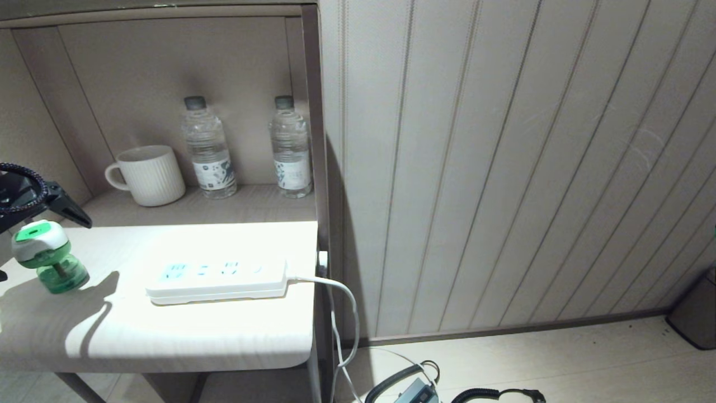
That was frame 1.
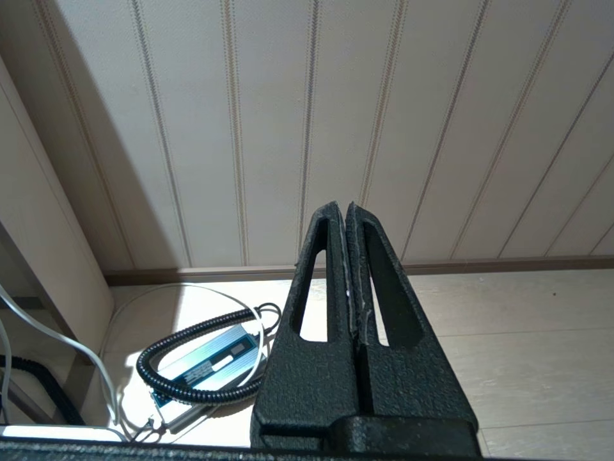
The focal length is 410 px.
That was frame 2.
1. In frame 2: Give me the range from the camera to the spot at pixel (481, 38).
44.8 cm
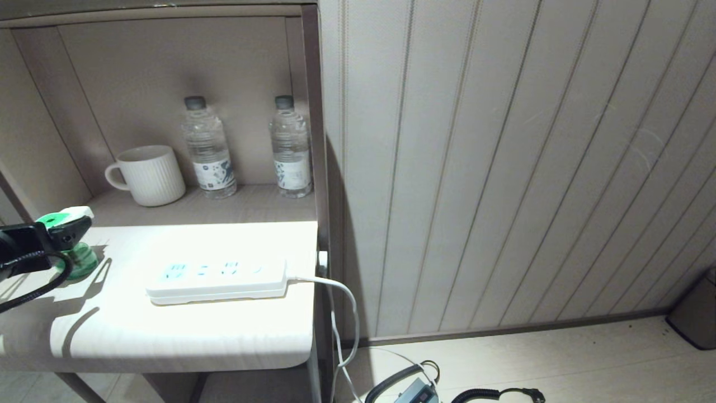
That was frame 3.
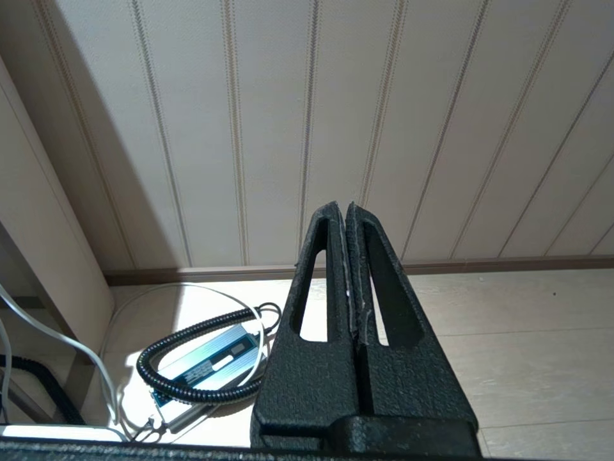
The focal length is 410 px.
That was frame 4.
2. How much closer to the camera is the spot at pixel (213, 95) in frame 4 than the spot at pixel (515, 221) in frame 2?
16.7 cm
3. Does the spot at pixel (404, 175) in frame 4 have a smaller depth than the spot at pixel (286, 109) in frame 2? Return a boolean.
False
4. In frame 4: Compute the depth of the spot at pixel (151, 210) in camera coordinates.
60.7 cm
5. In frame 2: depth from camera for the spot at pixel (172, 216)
61.7 cm
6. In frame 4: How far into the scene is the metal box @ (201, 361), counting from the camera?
55.4 cm
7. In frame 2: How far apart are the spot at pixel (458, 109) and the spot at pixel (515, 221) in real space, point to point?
24.3 cm
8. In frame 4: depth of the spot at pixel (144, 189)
57.8 cm
